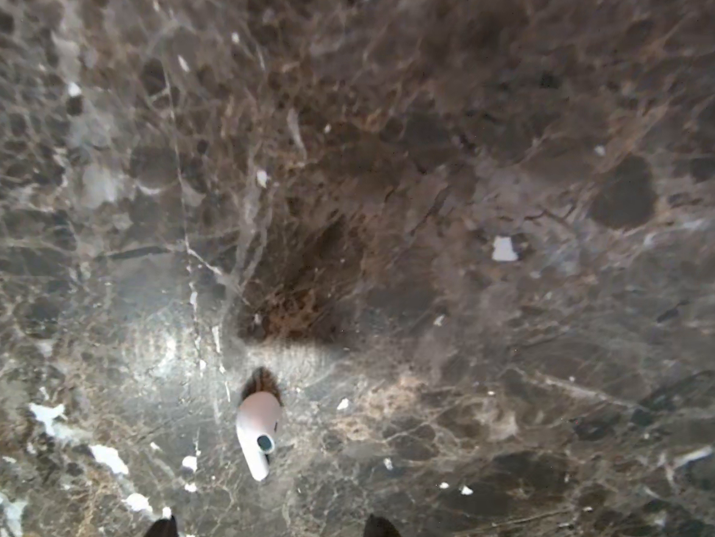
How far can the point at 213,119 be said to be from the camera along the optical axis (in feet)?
0.324

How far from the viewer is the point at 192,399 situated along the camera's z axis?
0.120m

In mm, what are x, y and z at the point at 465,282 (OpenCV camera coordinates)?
(28, 4, 123)

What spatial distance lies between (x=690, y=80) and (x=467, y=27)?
0.172 feet

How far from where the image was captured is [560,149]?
116 mm

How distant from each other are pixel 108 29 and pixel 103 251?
0.166ft

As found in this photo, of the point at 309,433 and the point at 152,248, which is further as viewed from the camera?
the point at 309,433

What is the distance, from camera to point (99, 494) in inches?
4.94

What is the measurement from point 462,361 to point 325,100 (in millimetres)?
79

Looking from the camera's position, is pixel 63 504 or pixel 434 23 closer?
pixel 434 23

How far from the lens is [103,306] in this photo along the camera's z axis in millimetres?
107

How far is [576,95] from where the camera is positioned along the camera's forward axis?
112mm

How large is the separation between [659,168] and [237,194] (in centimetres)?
10.4

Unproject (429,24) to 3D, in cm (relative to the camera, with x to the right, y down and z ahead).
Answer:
(1.4, -5.0, 10.2)

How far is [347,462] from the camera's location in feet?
0.445

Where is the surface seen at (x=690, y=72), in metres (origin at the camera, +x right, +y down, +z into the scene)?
(0.072, -0.040, 0.115)

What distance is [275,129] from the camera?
10.2 centimetres

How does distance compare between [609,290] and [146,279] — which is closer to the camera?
[146,279]

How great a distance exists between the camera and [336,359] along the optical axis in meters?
0.124

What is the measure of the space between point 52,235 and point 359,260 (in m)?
0.086

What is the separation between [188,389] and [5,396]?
6.2cm
